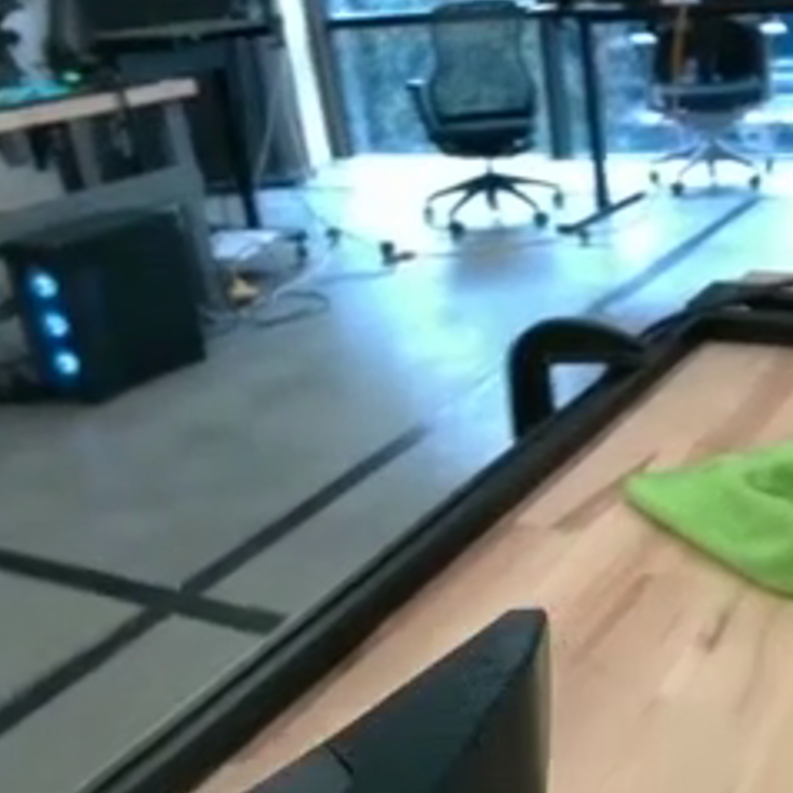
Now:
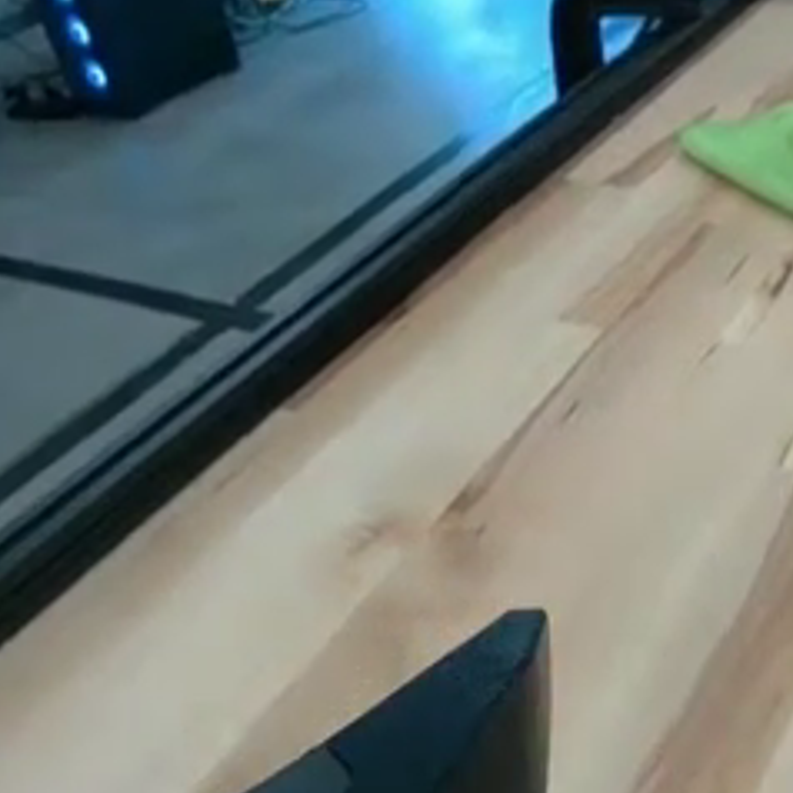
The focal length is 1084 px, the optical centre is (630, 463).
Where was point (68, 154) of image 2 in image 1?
[28, 438]
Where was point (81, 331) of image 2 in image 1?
[20, 615]
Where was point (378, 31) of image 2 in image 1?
[341, 328]
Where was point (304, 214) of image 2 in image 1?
[258, 501]
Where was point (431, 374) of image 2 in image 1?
hidden
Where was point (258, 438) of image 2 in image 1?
out of view
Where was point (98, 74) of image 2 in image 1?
[68, 363]
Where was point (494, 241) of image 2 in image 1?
[447, 585]
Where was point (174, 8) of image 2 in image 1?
[149, 305]
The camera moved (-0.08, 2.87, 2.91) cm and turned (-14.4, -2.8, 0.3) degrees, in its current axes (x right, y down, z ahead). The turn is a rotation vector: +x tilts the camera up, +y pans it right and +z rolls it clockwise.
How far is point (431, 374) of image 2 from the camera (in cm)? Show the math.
Match in image 1: hidden, so can't triangulate
Estimated depth ≈ 41.2 cm
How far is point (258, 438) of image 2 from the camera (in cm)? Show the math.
Match in image 1: out of view, so can't triangulate
Estimated depth ≈ 39.2 cm
